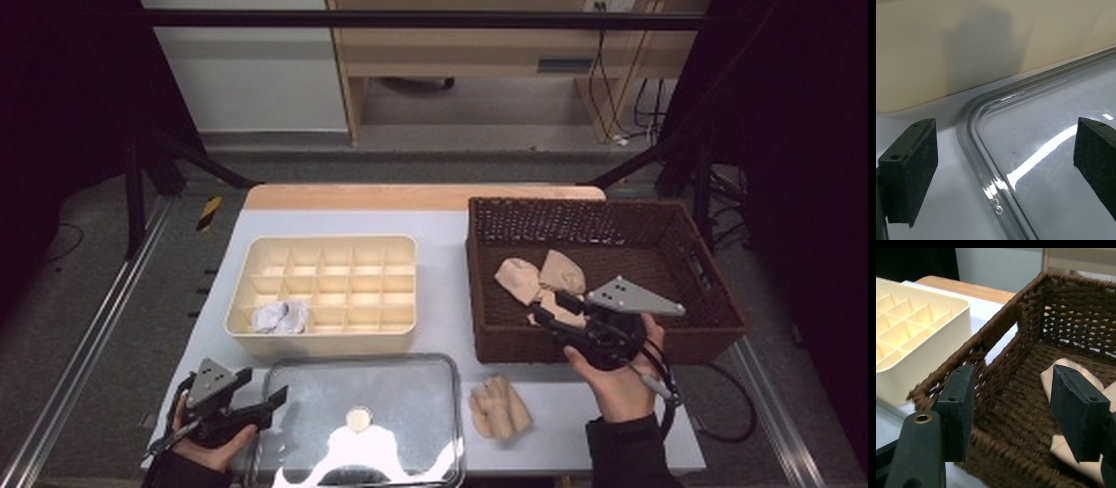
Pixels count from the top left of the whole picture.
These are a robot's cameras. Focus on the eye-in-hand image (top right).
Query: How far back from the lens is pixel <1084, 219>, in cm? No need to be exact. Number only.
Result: 11
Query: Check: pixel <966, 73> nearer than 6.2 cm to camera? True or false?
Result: false
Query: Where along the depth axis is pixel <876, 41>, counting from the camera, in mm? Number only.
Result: 94
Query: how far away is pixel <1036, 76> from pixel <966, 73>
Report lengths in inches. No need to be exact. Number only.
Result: 2
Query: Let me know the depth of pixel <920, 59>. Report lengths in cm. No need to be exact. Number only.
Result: 11
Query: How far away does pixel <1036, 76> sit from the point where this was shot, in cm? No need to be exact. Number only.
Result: 17
